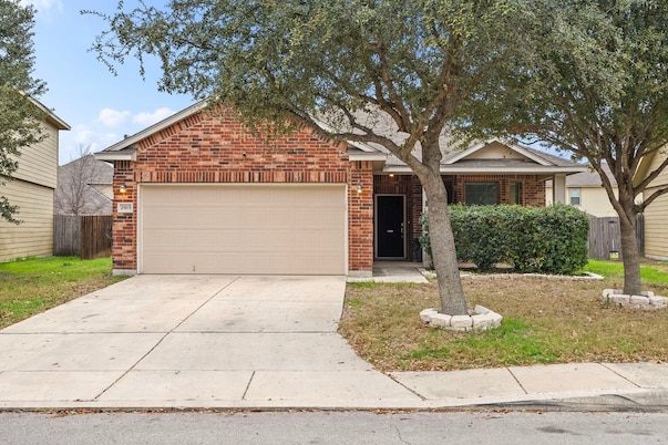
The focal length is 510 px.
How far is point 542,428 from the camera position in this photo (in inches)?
157

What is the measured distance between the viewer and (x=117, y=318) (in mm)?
7862

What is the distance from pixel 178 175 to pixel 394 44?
7293 millimetres

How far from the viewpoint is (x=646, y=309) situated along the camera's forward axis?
307 inches

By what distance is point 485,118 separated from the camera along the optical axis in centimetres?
836

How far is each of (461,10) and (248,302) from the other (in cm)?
587

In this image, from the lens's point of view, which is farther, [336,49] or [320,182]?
[320,182]

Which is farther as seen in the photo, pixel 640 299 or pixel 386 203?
pixel 386 203

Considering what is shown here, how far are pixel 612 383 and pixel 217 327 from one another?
499 centimetres

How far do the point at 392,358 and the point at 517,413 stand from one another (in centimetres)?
171

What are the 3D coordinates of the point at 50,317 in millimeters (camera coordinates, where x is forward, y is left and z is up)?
(7937, 4384, -1465)

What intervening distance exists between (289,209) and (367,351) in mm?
6833

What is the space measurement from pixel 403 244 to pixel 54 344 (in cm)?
1134

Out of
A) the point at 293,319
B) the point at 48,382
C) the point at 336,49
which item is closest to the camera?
the point at 48,382

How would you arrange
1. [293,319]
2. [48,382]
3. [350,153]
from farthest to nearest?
[350,153]
[293,319]
[48,382]

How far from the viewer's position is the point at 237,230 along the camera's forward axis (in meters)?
12.5

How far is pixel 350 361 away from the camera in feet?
18.8

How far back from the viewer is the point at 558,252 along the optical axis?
1203 centimetres

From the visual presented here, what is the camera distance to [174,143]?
1220 cm

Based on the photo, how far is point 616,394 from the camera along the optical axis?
176 inches

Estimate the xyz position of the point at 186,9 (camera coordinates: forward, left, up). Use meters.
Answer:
(6.74, 1.93, 2.79)

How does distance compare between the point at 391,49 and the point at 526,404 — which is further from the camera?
the point at 391,49

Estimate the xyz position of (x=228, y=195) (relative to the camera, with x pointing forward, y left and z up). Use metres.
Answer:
(12.46, 2.56, 0.66)
